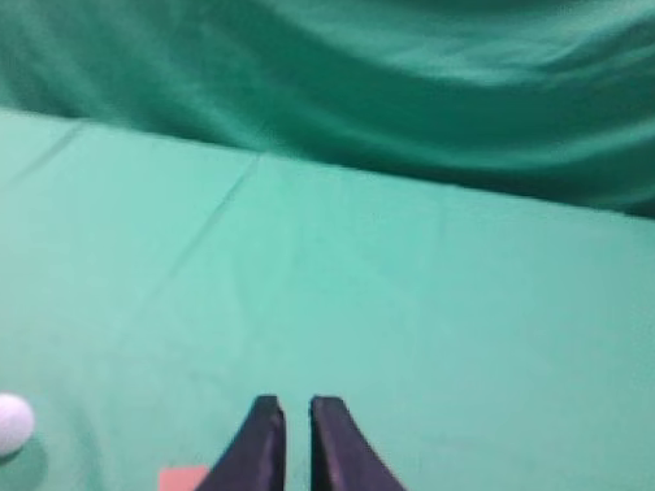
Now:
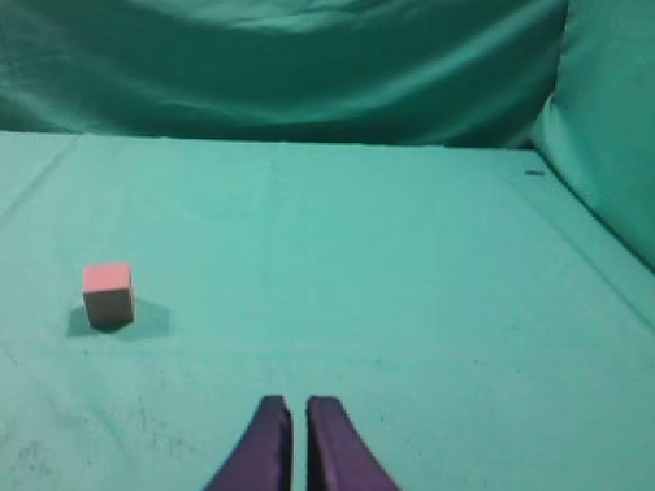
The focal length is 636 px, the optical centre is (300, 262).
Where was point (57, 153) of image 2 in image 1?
[238, 172]
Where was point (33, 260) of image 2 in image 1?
[212, 294]
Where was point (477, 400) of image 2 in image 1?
out of view
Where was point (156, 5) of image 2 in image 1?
[348, 47]
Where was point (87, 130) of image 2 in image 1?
[267, 149]
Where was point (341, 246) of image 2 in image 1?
[494, 325]
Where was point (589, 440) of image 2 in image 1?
out of view
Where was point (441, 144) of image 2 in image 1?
[618, 211]
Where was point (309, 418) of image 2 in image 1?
on the gripper
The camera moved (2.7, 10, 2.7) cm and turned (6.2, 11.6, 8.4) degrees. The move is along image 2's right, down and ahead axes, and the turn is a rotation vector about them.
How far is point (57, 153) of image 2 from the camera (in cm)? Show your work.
Same point in image 1: (238, 172)
Lens distortion: small
With the camera's turn undone = (238, 172) rotated by (-6.2, -11.6, -8.4) degrees = (97, 259)
Disparity in y = 259 − 153 = 106 px
Pixels from centre = 259 − 262 = -3 px
Depth = (focal length × move down − pixels from centre × move ahead) ÷ disparity = (636 × 10 − (-3) × 2.7) ÷ 106 = (6360 − (-8.1)) ÷ 106 = 6368.1 ÷ 106 = 60.1 cm
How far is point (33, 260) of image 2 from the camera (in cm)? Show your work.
Same point in image 1: (212, 294)
Lens distortion: small
With the camera's turn undone = (212, 294) rotated by (-6.2, -11.6, -8.4) degrees = (85, 390)
Disparity in y = 390 − 260 = 130 px
Pixels from centre = 390 − 262 = 128 px
Depth = (focal length × move down − pixels from centre × move ahead) ÷ disparity = (636 × 10 − 128 × 2.7) ÷ 130 = (6360 − 345.6) ÷ 130 = 6014.4 ÷ 130 = 46.3 cm
